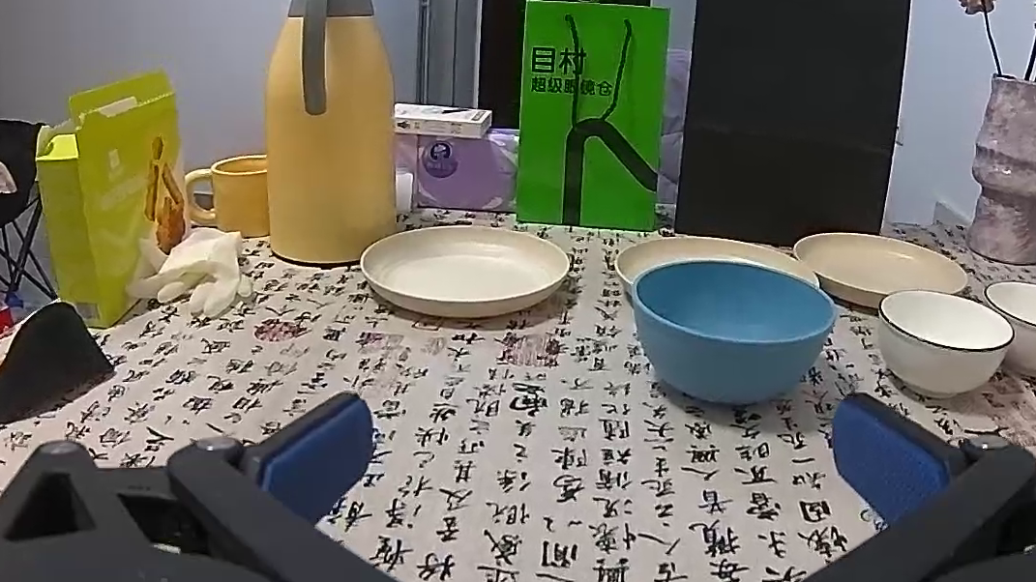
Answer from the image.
If you ran np.fliplr on the photo, which side would the yellow thermos jug appear on, right or left? Return JSON.
=> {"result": "right"}
In a vertically flipped version of this photo, is the yellow thermos jug on the left or right? Return JSON.
=> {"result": "left"}
